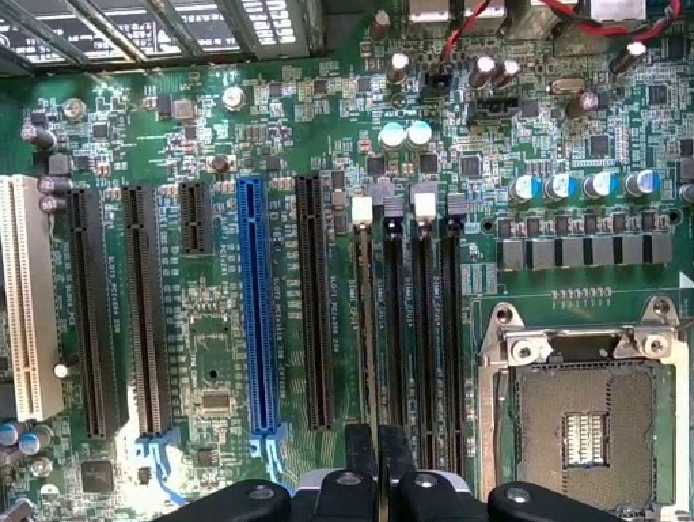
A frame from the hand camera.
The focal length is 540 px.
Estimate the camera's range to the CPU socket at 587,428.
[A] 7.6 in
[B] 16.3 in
[A]
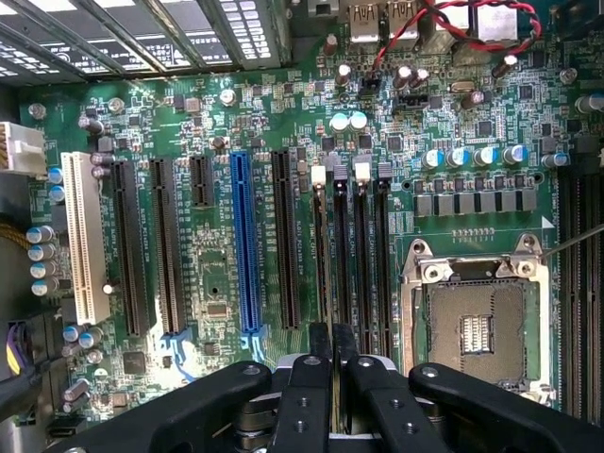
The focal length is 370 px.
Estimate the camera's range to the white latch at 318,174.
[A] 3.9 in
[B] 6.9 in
[B]
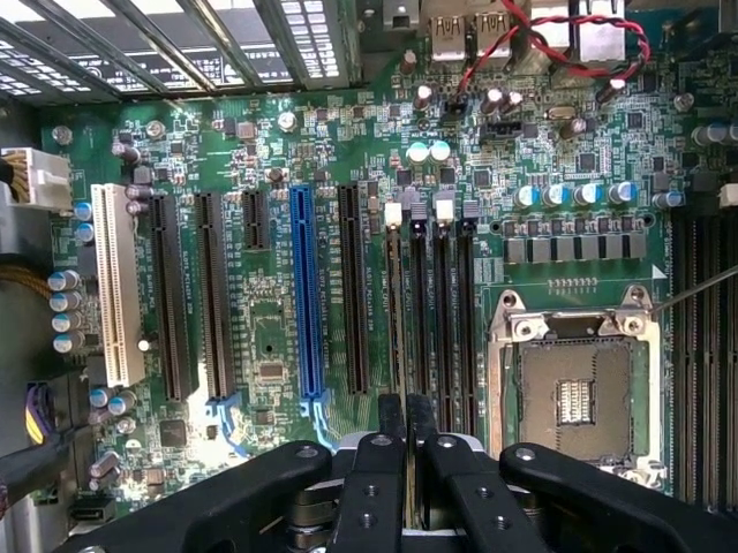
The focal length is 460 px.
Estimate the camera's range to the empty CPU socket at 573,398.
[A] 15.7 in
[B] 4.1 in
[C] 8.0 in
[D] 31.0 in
[C]
